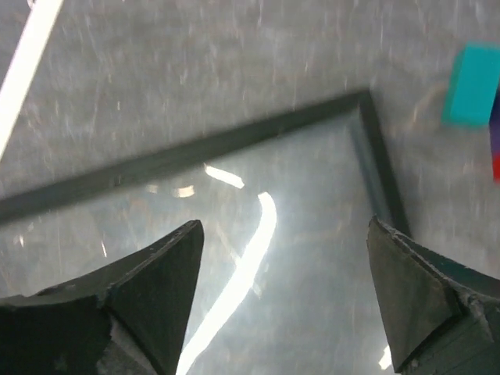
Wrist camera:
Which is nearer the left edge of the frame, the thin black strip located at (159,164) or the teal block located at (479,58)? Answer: the thin black strip
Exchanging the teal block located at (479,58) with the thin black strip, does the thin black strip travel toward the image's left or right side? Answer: right
